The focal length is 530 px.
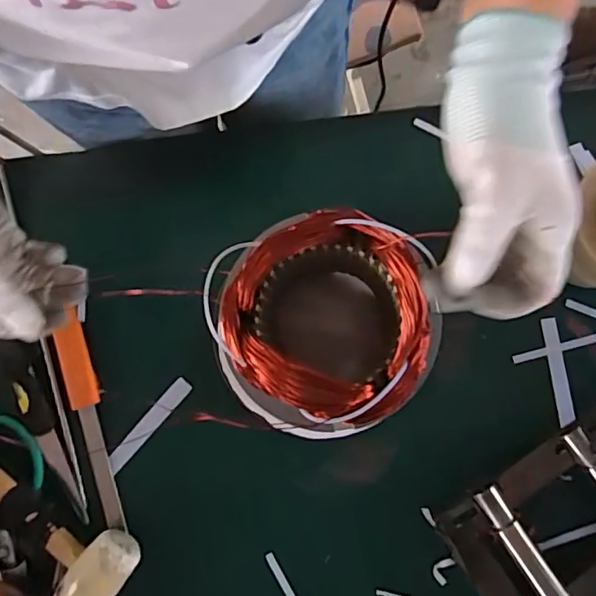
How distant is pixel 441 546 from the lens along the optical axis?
1.622 ft

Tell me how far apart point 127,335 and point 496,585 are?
40.8 centimetres

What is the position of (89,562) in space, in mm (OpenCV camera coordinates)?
(-177, 224, 472)

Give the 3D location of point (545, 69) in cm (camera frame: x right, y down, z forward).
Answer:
(13.1, -12.1, 27.0)

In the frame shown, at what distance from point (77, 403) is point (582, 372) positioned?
48.2cm

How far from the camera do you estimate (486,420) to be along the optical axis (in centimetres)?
51.3

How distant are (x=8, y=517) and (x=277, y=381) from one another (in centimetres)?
33.8

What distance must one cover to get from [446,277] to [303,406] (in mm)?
131

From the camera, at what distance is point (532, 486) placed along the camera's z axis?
1.543 ft

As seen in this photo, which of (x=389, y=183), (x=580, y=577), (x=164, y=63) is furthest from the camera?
(x=389, y=183)

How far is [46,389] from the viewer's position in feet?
1.701

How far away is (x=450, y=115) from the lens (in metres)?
0.300

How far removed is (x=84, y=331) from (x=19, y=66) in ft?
0.808

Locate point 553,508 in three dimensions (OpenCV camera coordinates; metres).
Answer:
(0.248, 0.201, 0.517)

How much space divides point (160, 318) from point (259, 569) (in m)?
0.258

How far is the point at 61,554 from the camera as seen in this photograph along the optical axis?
0.479 meters

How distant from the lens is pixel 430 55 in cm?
132.1

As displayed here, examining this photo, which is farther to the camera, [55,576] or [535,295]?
[55,576]

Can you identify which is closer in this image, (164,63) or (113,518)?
(164,63)

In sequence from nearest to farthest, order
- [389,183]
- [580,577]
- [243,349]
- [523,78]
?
[523,78], [243,349], [580,577], [389,183]

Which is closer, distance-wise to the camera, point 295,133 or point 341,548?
point 341,548

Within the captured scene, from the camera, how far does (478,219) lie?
27.2 centimetres

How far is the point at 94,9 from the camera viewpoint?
0.796 ft
